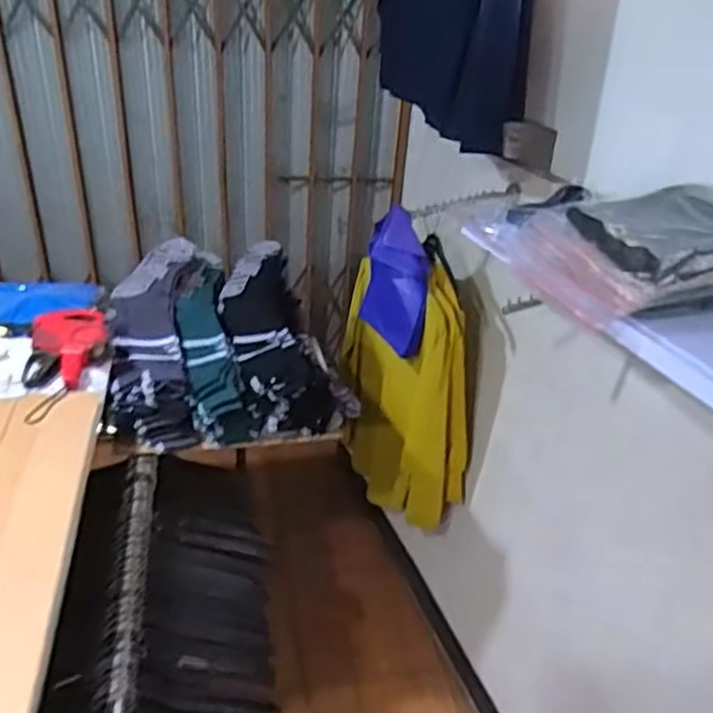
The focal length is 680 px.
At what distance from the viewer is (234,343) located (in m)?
1.425

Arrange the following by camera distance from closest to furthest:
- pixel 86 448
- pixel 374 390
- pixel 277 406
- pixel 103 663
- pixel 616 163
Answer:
pixel 103 663, pixel 86 448, pixel 277 406, pixel 616 163, pixel 374 390

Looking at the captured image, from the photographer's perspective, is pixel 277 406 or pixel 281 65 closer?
pixel 277 406

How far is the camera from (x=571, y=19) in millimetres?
1469

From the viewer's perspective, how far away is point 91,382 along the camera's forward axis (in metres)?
1.190

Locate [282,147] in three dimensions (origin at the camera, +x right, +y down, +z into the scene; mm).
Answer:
(-245, -694, 2298)

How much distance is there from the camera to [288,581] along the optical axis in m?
1.940

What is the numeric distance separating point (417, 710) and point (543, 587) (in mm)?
444

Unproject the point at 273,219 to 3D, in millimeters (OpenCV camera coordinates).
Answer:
(-288, -477, 2408)

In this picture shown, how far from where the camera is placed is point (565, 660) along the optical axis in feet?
4.851

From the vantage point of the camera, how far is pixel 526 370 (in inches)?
63.15

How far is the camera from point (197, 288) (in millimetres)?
1525

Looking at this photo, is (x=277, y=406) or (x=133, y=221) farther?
(x=133, y=221)

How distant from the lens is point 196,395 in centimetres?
121.5

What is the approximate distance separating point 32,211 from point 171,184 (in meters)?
0.442

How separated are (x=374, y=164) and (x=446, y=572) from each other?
1374mm

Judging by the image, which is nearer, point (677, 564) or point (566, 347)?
point (677, 564)

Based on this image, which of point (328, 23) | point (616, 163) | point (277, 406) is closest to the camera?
point (277, 406)

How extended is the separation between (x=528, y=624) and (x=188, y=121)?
5.872 feet

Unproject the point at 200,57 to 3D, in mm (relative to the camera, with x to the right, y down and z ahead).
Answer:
(-472, -908, 2121)

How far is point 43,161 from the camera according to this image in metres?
2.182

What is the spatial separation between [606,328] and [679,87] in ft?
1.994

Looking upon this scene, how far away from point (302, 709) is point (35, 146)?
1810 mm
